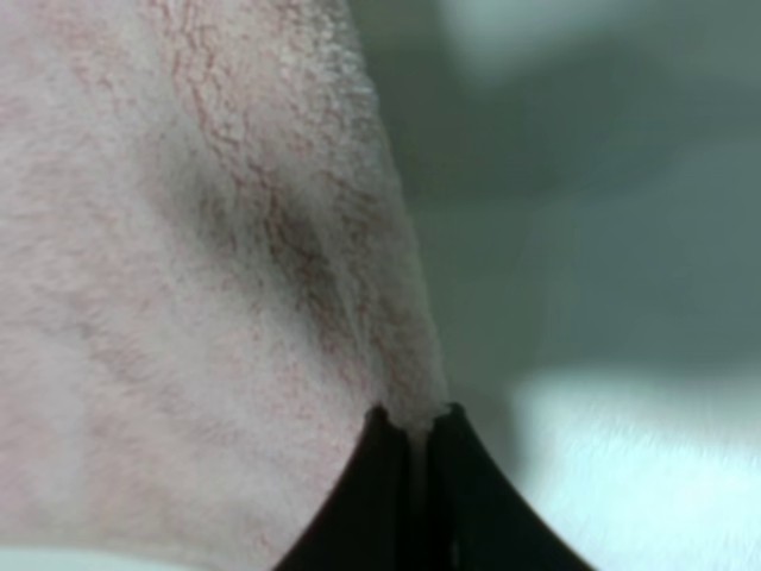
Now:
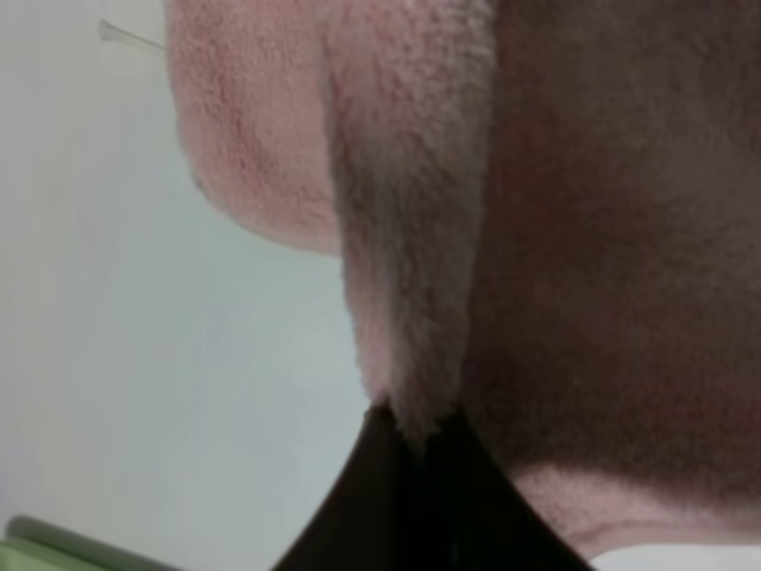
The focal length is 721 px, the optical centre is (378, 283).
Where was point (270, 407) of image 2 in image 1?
out of view
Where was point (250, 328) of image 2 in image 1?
out of view
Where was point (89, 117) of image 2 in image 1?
out of view
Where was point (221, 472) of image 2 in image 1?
out of view
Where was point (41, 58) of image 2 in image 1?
out of view
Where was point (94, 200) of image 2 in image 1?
out of view
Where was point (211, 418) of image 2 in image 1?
out of view
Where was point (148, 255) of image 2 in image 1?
out of view
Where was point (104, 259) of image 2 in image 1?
out of view
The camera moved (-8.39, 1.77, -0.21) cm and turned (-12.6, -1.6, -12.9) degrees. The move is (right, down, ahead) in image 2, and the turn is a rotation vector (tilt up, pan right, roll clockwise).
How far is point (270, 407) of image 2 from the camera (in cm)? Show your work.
In image 1: out of view, so can't triangulate
Depth by eye: about 26.8 cm
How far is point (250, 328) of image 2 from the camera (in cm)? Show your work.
In image 1: out of view, so can't triangulate
Depth by eye: about 25.9 cm
